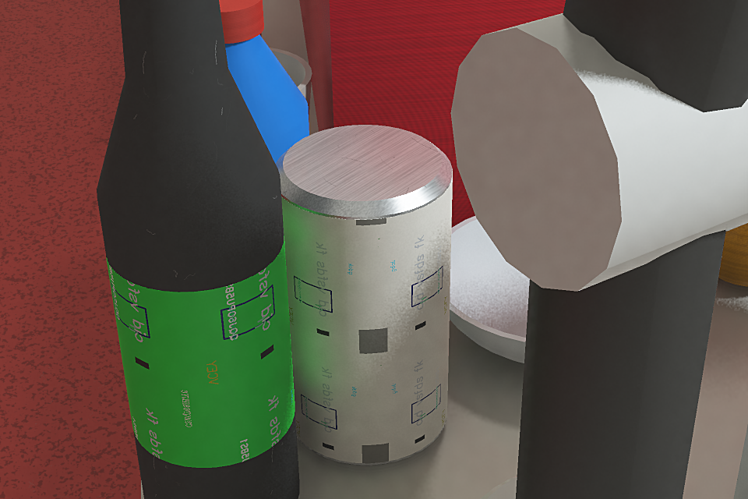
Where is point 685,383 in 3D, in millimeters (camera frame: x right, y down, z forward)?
(87, 37, 345)

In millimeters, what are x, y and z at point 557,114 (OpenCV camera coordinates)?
(43, -32, 292)

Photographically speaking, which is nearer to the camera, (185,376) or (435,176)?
(185,376)

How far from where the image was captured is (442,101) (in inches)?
22.51

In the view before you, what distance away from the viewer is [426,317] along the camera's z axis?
46.1cm

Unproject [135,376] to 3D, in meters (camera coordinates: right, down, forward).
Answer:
(-0.082, 0.044, 0.426)

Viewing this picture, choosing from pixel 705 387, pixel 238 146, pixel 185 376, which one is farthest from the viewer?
pixel 705 387

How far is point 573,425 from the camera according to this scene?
1.155 feet

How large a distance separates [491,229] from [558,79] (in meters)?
0.06

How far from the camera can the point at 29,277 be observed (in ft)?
5.75

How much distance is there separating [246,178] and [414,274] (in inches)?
3.34

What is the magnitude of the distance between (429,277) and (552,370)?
0.11 m

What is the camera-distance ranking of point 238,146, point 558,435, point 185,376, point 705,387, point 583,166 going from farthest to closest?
point 705,387, point 185,376, point 238,146, point 558,435, point 583,166

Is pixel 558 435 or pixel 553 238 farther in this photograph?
pixel 558 435

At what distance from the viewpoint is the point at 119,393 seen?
1532 millimetres

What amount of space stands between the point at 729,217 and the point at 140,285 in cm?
18.7

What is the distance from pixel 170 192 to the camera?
38.1cm

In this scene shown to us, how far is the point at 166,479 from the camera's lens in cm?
44.5

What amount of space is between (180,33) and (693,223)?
159 millimetres

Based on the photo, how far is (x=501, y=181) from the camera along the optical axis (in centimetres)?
32.2

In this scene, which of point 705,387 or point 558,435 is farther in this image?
point 705,387

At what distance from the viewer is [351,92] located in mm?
564

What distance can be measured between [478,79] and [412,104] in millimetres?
255
